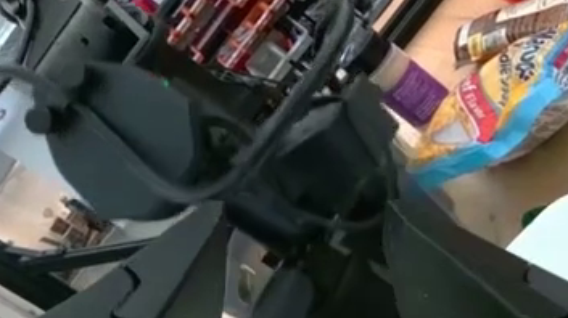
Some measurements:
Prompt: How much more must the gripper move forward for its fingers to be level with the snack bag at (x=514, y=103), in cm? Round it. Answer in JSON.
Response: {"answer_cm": 20}

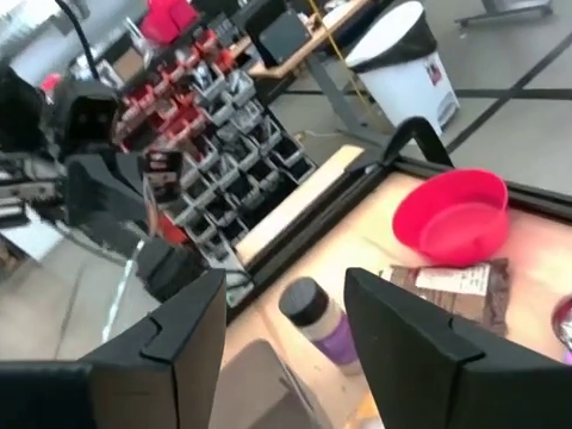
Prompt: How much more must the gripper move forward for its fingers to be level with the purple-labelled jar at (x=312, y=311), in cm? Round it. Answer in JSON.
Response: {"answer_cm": 20}

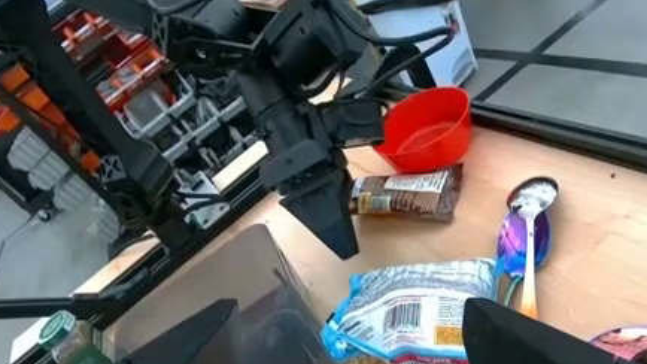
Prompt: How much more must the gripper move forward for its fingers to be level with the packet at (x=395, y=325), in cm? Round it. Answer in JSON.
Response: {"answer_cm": 21}

